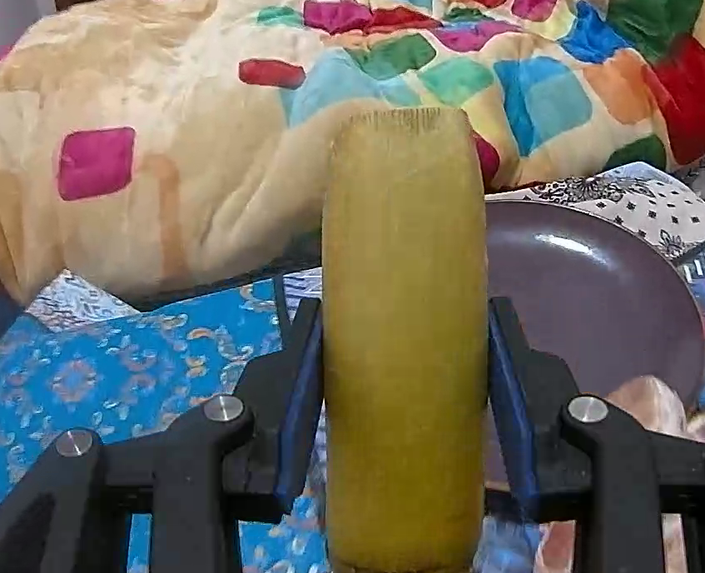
### So is the blanket near (x=240, y=112) further from the camera than 200 mm, would you say?
yes

### How far does the camera sit from the surface at (x=2, y=116), in millimetres? Digits only.
502

### Farther one, the purple plate near (x=588, y=287) or the surface at (x=367, y=511)?
purple plate near (x=588, y=287)

### How far back from the lens is the surface at (x=550, y=156), in millimetres? Digits only.
509

### distance camera the surface at (x=179, y=435)
Give it in millimetres. Digits only.
79

### What's the camera depth reading for the surface at (x=105, y=421), in millimetres? Digits only.
249

### Depth of the surface at (x=583, y=82) from the viewer, in millimetres? Digits only.
534

### what is distance between the surface at (x=367, y=511) and the blanket near (x=240, y=112)
Give it in millimetres. Digits only.
472

